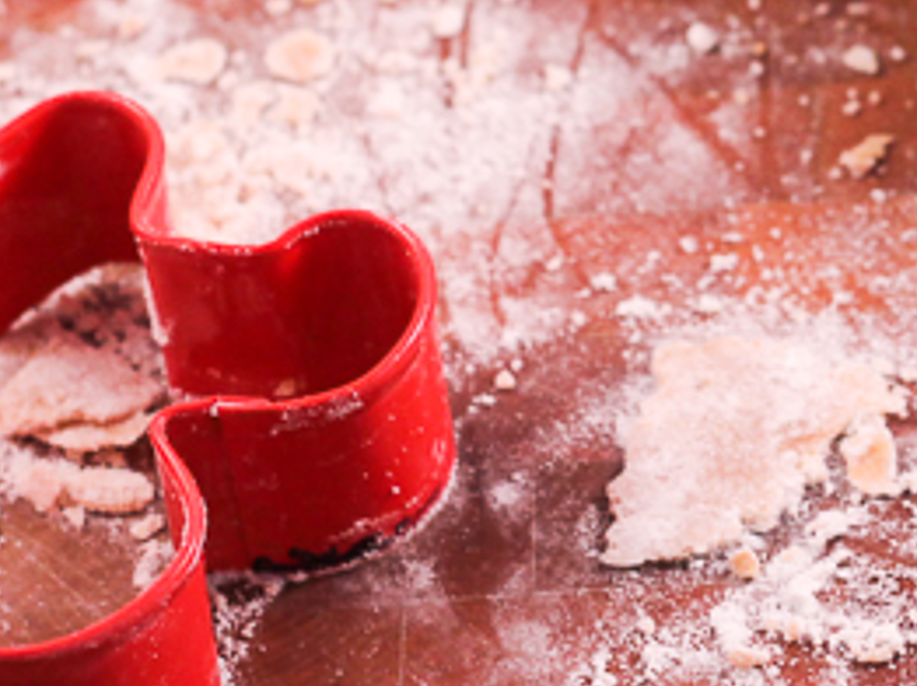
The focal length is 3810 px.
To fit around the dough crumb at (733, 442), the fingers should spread 2.4 centimetres.
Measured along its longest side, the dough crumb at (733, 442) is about 3.7 centimetres.
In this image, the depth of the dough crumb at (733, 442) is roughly 44.7 centimetres.
